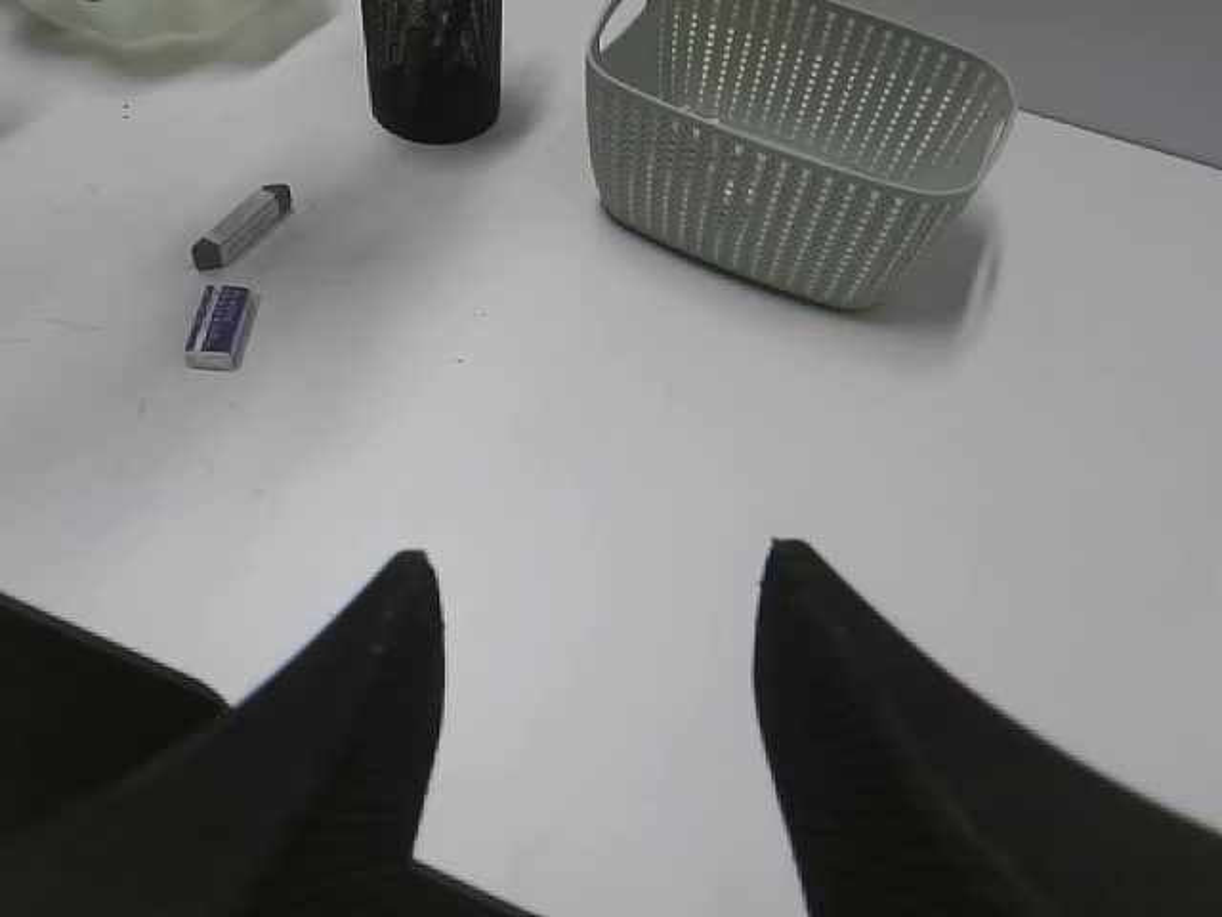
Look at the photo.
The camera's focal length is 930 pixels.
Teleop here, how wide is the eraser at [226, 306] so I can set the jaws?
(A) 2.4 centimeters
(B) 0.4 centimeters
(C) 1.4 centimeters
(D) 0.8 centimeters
(A)
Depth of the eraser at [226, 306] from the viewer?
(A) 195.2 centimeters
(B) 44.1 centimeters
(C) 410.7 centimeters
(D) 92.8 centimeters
(B)
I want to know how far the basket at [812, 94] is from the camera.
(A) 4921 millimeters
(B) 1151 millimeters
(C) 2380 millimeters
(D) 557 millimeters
(D)
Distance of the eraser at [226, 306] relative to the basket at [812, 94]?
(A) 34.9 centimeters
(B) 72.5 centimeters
(A)
